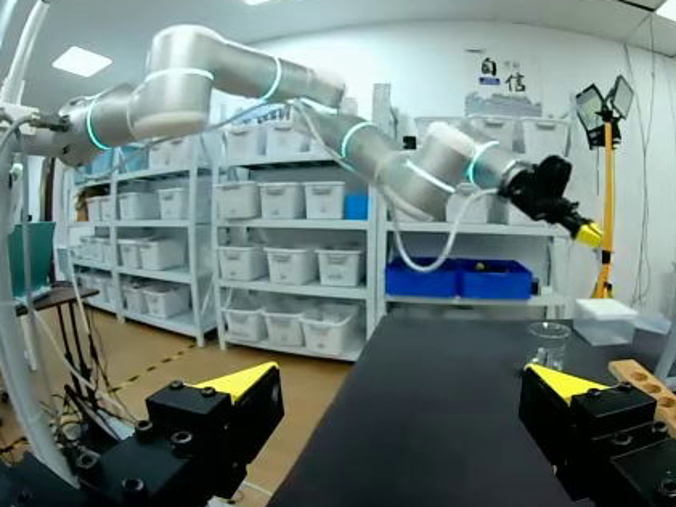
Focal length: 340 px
### I want to know how far the point at (654, 95) is from the camera. Reply in plain English.
The distance between the lens and the point at (654, 95) is 1.63 metres.

### Which is farther away in this picture, the point at (370, 47) or the point at (569, 373)? Reply in plain English.
Of the point at (370, 47) and the point at (569, 373), the more remote from the camera is the point at (370, 47).

### the point at (394, 344) or the point at (190, 332) nearer to camera
Reply in plain English.
Of the two, the point at (394, 344) and the point at (190, 332), the one nearest the camera is the point at (394, 344).

### For the log: distance between the point at (370, 47) and the point at (569, 373)? Reply in plain English.
The segment joining the point at (370, 47) and the point at (569, 373) has a length of 2.70 metres.

### is the point at (548, 251) closer than 1 metre to the camera
no

### What's the z-distance of the point at (386, 36) from the camera? Reply in plain English.
The camera sees the point at (386, 36) at a depth of 2.32 metres.

